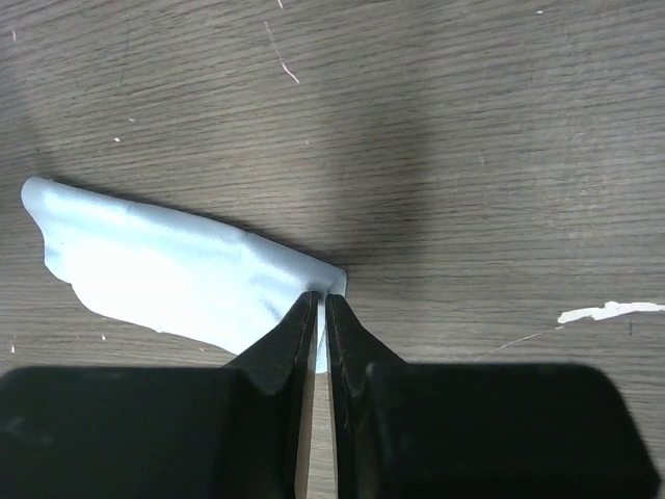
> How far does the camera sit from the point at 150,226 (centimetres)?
About 16.8 cm.
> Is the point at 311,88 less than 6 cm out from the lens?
No.
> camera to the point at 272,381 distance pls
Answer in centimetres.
About 7.1 cm.
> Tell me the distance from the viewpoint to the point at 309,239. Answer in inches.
About 6.1 in.
